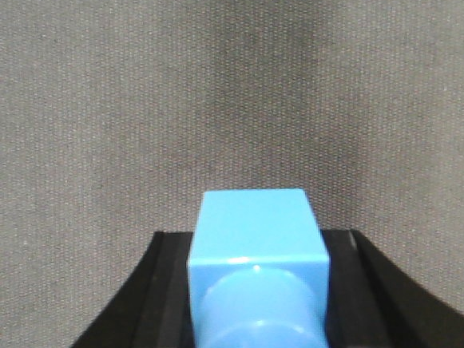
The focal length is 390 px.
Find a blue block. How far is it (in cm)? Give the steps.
Pixel: (259, 260)
Edge pixels: (188, 274), (328, 273)
Span in pixels = √((328 - 188)² + (274 - 273)²) = 140 px
Real span ≈ 2.8 cm
Distance from the camera = focal length · real span / span in pixels = 390 · 2.8 / 140 = 7.8 cm
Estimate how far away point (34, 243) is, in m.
0.205
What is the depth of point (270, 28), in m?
0.193
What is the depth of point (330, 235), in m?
0.106
